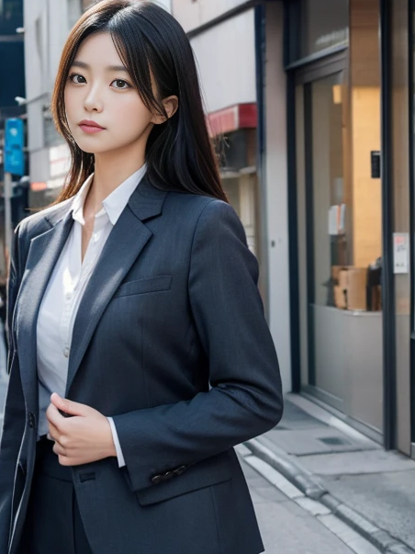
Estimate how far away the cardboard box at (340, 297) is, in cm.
988.3
